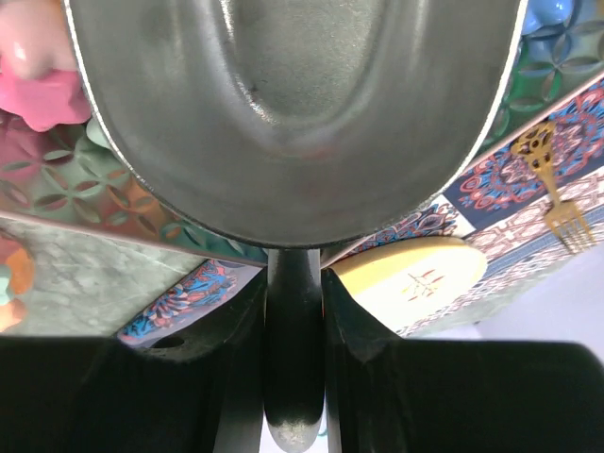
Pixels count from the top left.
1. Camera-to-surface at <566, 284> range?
0.491 metres
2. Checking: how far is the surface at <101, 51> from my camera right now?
0.073 metres
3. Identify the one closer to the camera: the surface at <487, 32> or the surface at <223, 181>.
the surface at <487, 32>
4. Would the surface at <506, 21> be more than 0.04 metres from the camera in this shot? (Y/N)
Y
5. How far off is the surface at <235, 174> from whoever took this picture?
0.096 metres
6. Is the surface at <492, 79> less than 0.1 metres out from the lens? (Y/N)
Y
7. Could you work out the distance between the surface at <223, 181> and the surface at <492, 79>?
0.064 metres
